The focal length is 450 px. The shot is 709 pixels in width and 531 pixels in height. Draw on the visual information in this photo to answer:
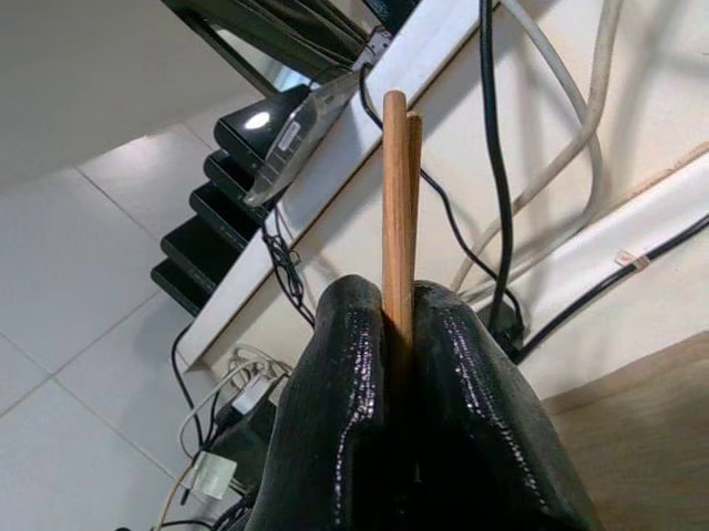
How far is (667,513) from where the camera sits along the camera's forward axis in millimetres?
180

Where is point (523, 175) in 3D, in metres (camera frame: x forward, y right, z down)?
(0.342, 0.130, -0.065)

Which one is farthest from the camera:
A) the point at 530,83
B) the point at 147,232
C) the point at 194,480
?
the point at 147,232

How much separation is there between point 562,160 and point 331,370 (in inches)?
9.55

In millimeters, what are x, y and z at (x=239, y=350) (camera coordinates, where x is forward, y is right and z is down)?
(664, -175, 138)

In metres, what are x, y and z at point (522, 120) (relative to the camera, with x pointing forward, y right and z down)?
(0.323, 0.122, -0.102)

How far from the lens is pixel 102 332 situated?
2.218 feet

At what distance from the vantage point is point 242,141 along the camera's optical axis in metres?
0.467

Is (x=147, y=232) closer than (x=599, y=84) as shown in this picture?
No

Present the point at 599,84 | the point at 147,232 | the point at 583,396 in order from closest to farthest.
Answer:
the point at 599,84, the point at 583,396, the point at 147,232

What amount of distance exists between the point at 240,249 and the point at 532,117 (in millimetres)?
397

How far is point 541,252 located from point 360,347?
340 millimetres

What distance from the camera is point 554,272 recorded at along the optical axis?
1.193 feet

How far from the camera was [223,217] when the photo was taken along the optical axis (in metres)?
0.570

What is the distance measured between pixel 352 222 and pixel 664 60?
0.877 feet

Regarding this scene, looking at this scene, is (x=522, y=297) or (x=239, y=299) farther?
(x=239, y=299)

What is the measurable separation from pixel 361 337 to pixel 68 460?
0.688m

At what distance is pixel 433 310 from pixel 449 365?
0.014 meters

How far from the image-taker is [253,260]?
1.605 feet

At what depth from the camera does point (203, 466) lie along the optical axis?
20.70 inches

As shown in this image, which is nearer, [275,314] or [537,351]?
[537,351]

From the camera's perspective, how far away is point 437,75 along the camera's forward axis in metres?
0.321

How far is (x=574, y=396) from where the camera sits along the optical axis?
0.269 m
